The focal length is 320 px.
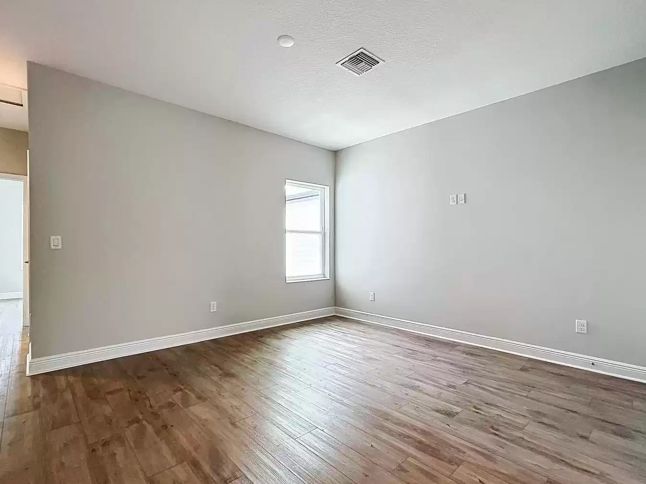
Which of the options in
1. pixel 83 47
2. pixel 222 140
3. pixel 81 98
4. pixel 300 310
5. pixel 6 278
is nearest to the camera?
pixel 83 47

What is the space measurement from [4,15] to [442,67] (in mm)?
3360

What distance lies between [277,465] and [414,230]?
3.30 meters

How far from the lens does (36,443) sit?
5.92 feet

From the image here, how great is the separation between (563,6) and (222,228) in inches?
148

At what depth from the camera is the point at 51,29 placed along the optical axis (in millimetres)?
2384

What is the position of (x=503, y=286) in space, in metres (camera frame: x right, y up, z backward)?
(1.99, -0.49, -3.47)

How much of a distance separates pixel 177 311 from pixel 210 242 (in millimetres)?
898

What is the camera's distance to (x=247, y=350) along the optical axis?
346 centimetres

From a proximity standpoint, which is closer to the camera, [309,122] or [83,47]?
[83,47]

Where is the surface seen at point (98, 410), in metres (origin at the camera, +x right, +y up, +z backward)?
(-1.56, -1.18, -2.18)

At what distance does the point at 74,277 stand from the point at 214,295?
1.42m

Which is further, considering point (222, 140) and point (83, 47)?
point (222, 140)

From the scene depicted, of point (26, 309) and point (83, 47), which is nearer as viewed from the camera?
point (83, 47)

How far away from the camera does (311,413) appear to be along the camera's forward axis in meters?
2.14

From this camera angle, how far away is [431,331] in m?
4.05

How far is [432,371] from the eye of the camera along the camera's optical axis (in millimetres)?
2864

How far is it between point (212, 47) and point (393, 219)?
298 cm

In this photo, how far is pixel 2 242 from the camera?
6938mm

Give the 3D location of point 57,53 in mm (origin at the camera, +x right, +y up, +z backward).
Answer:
(-2237, 1588, -2693)

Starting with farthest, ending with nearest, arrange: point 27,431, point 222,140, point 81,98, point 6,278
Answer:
point 6,278 → point 222,140 → point 81,98 → point 27,431

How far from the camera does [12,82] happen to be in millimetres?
3179

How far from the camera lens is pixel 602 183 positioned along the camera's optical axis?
2.88 m
